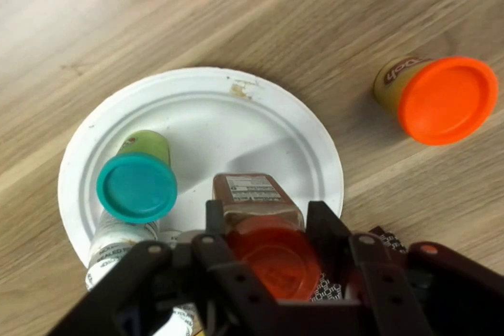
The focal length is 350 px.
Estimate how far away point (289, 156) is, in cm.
26.9
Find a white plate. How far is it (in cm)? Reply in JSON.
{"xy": [238, 127], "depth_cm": 26.1}
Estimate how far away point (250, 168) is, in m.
0.277
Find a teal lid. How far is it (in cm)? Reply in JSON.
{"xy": [136, 181], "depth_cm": 22.1}
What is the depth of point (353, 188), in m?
0.287
